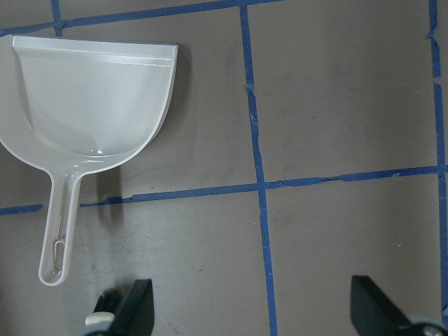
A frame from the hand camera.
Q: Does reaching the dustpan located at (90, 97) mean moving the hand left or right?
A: Left.
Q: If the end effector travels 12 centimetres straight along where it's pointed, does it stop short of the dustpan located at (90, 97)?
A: Yes.
